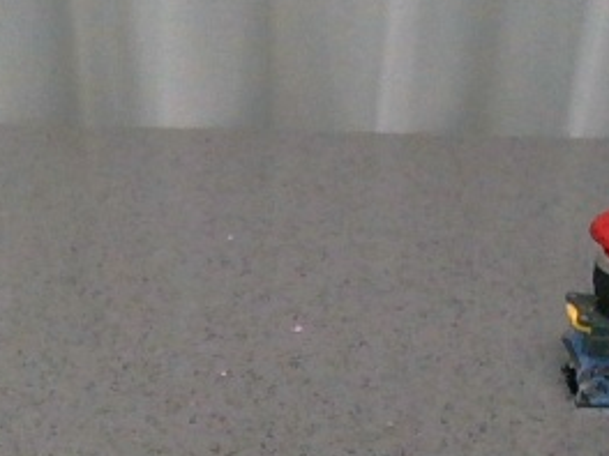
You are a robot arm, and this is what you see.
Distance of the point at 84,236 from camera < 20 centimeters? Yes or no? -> No.
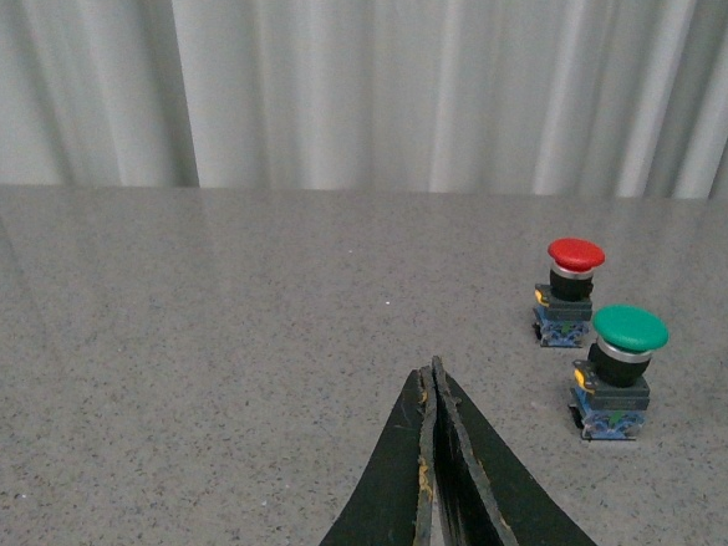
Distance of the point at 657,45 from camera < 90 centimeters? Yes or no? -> Yes.
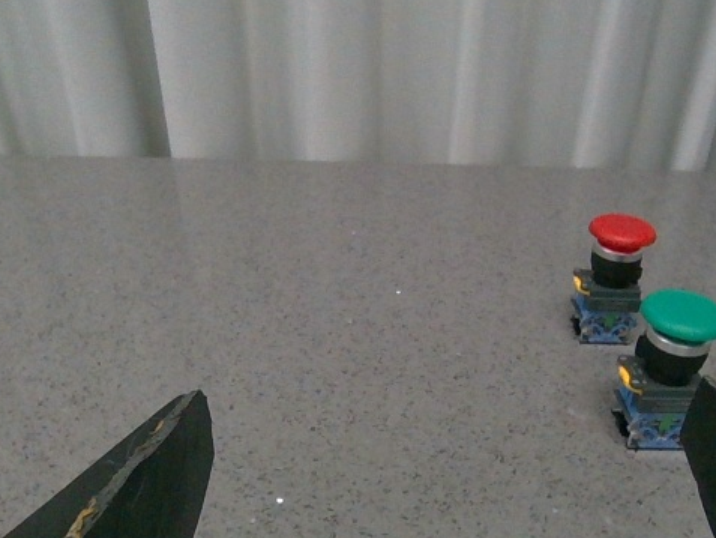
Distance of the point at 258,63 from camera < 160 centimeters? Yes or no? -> Yes.
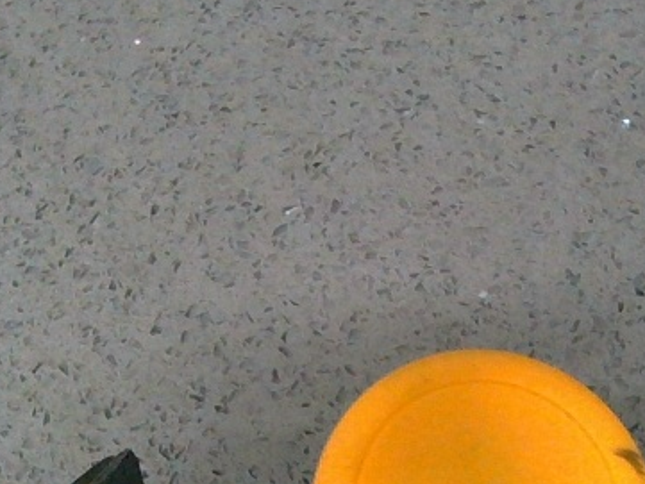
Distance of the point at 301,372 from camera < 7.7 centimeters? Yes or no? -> No.
